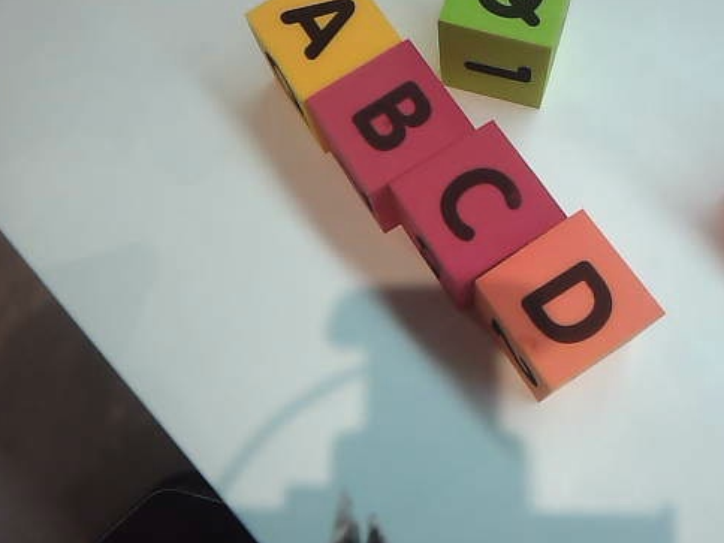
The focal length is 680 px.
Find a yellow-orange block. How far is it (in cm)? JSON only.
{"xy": [322, 30], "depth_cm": 28.5}
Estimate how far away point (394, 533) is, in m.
0.282
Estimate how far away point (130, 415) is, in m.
1.065
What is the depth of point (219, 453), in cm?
29.5
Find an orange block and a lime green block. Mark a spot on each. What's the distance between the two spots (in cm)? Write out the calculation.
Orange block: pixel (569, 298), depth ≈ 24.9 cm
Lime green block: pixel (512, 8), depth ≈ 28.2 cm
Gap across the image ≈ 12.0 cm
Depth gap = 28.2 - 24.9 = 3.3 cm
Distance = √(gap across the image² + depth gap²) = √(12.0² + 3.3²) = 12.4 cm
